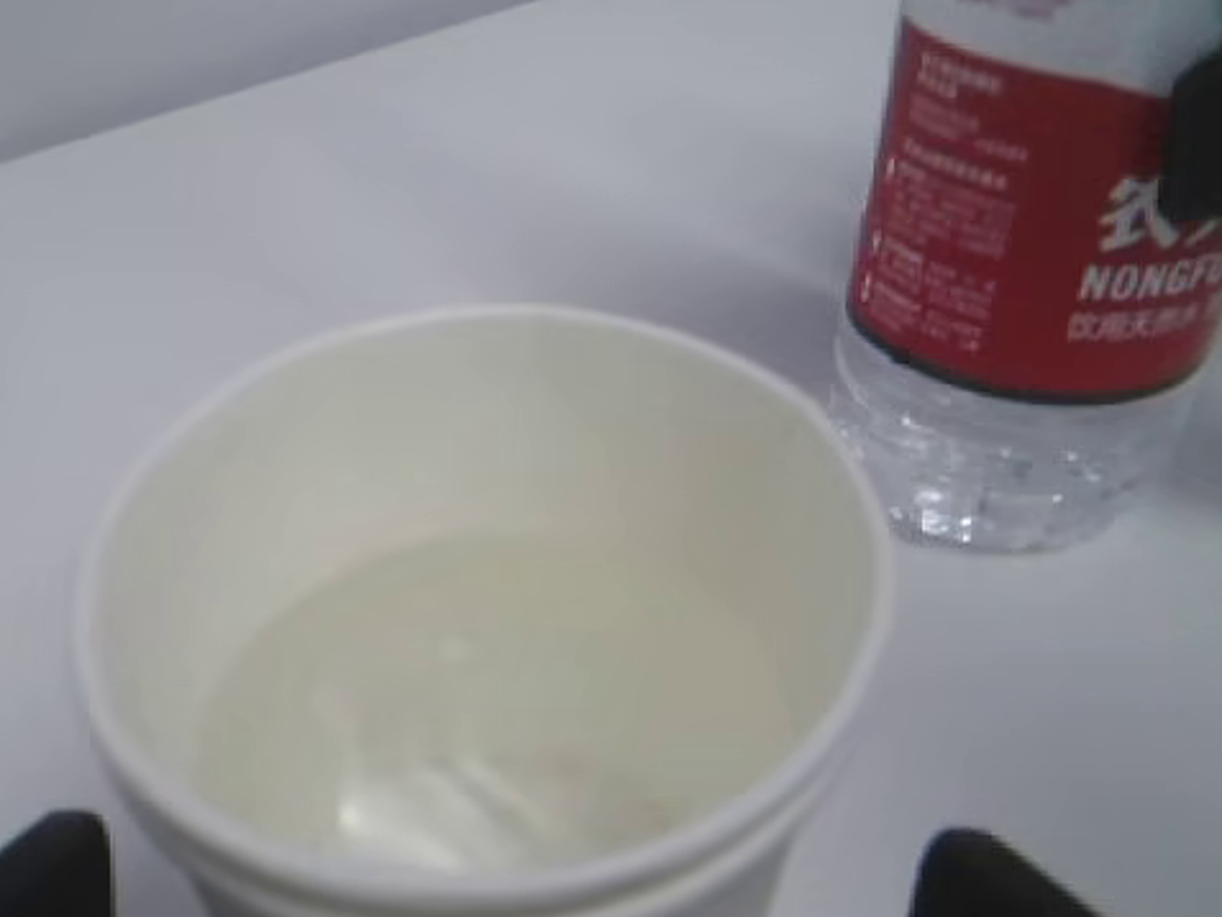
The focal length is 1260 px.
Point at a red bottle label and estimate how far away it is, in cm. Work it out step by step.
Location: (1026, 270)
Opposite edges: (998, 394), (1092, 80)
Span in the image = √((1092 − 998)² + (394 − 80)²) = 328 px
Real span ≈ 5.1 cm
Distance from the camera = focal length × real span ÷ span in the image = 1260 × 5.1 ÷ 328 = 19.6 cm
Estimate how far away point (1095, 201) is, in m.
0.189
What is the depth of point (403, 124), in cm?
40.7
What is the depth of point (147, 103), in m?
0.440
